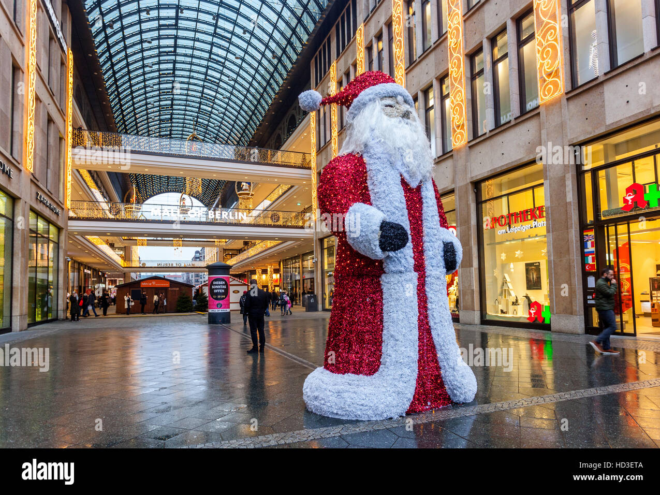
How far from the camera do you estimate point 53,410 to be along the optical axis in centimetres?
445

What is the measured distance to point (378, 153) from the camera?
4181mm

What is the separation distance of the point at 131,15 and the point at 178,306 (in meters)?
18.1

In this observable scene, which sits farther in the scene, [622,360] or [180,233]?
[180,233]

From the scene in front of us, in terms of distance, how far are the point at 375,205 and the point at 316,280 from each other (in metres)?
22.2

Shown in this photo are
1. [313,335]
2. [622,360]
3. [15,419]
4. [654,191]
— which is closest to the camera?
[15,419]

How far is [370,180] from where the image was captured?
4139 mm

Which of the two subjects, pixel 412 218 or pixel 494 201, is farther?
pixel 494 201

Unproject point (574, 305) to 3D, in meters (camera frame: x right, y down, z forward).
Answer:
(5.54, 1.31, 9.76)

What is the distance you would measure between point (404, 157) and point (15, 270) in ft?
46.8

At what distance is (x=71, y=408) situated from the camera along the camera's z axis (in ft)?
14.8

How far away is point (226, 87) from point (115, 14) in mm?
11831

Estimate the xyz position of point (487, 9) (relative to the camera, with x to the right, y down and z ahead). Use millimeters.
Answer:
(4691, -7101, 12849)

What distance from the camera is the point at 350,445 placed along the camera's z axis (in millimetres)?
3169

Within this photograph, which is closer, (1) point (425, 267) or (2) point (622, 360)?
(1) point (425, 267)

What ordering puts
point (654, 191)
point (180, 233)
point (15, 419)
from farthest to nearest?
point (180, 233) > point (654, 191) > point (15, 419)

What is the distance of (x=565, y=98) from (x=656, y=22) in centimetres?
211

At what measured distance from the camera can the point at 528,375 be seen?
18.4 feet

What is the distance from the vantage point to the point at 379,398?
3.77 metres

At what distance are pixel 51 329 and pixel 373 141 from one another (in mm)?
15486

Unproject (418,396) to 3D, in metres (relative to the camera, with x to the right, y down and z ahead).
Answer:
(0.82, 1.38, 4.00)

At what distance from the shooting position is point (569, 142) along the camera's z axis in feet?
33.0

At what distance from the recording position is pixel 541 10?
35.4 feet
